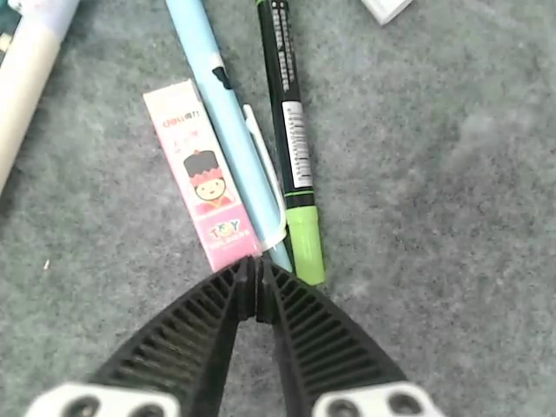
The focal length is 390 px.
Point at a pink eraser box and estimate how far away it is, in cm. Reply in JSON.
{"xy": [180, 119], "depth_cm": 12.1}
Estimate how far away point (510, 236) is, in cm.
14.7
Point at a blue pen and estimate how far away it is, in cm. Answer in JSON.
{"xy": [234, 130], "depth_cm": 12.8}
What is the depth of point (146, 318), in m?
0.130
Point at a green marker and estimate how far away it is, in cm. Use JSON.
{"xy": [301, 215], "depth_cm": 12.7}
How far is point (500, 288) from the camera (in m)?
0.145
